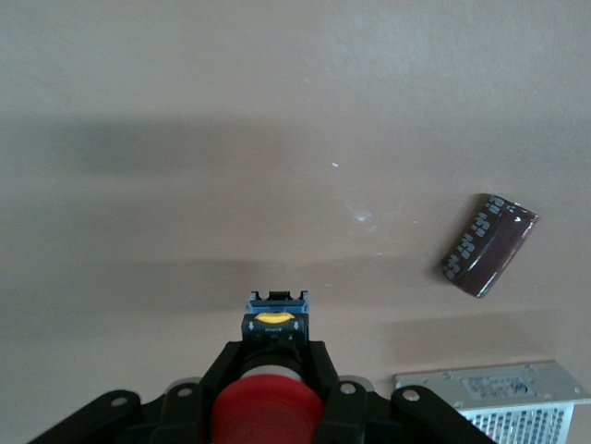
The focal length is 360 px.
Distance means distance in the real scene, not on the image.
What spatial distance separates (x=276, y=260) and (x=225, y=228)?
0.129 ft

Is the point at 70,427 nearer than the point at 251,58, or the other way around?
the point at 70,427

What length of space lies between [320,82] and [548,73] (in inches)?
5.22

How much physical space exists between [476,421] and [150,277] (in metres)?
0.24

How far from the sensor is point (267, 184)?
0.22 m

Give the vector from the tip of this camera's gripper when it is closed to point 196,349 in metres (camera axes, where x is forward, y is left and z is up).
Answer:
(0.096, 0.064, -0.027)

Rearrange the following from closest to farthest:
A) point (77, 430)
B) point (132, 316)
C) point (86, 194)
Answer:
point (77, 430), point (86, 194), point (132, 316)

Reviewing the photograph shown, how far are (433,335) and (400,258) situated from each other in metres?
0.07

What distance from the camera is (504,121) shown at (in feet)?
0.70

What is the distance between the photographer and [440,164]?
221 mm

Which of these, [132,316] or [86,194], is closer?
[86,194]

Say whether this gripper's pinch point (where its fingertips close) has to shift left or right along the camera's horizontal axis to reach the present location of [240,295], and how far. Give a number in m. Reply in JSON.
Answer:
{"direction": "left", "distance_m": 0.029}

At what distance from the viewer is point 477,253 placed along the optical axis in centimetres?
22.1

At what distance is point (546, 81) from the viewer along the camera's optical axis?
20.7cm

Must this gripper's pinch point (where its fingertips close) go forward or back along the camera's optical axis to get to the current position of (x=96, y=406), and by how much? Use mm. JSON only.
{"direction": "back", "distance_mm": 58}

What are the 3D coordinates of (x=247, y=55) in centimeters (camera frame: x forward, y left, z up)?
(19.6, 2.8, 9.4)

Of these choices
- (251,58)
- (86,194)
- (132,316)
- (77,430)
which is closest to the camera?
(77,430)

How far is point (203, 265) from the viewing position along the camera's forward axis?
0.24 metres

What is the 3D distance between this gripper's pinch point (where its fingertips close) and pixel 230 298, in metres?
0.09

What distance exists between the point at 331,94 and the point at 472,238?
0.12 m

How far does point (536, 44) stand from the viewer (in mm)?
200

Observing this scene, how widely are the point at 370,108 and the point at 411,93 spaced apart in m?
0.03

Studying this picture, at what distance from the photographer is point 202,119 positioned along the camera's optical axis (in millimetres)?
206

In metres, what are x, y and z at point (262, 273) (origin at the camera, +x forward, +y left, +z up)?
(0.241, 0.024, -0.032)

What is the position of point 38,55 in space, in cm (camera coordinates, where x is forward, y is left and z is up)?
(19.1, 14.0, 9.2)

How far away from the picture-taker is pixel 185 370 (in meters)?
0.27

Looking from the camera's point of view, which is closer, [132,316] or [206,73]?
[206,73]
